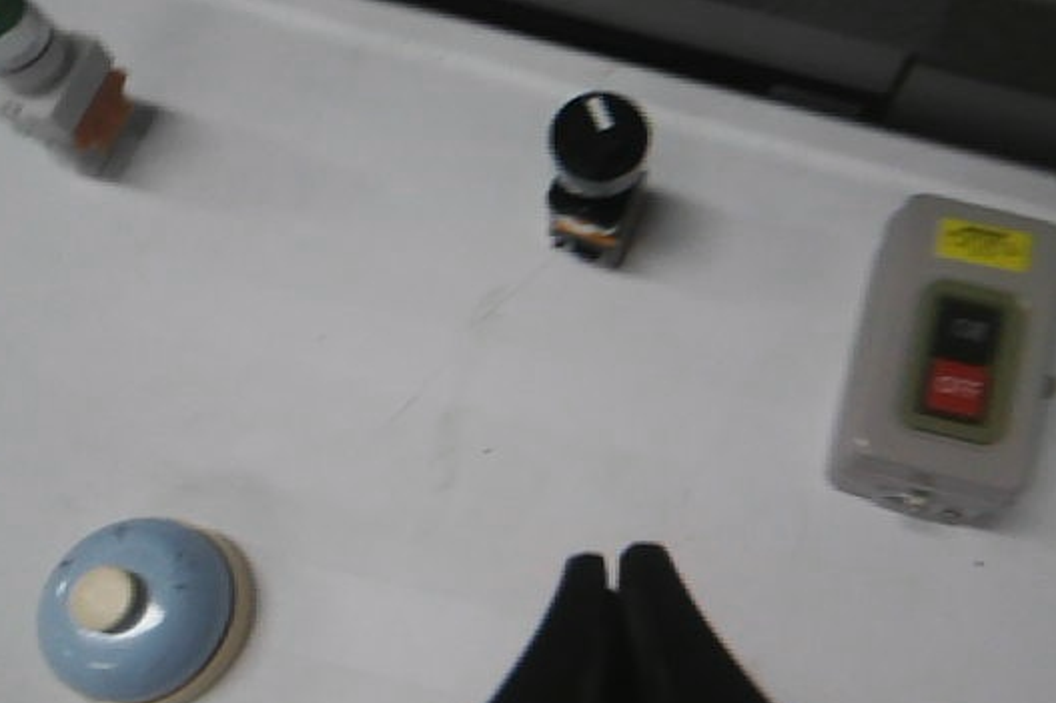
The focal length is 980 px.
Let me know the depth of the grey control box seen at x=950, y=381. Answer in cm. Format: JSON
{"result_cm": 32.0}
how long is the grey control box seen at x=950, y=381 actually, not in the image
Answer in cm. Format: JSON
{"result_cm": 10.9}
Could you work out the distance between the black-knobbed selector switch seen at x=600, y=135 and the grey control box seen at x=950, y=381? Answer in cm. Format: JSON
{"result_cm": 14.1}
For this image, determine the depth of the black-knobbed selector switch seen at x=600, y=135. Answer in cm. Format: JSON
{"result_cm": 33.4}
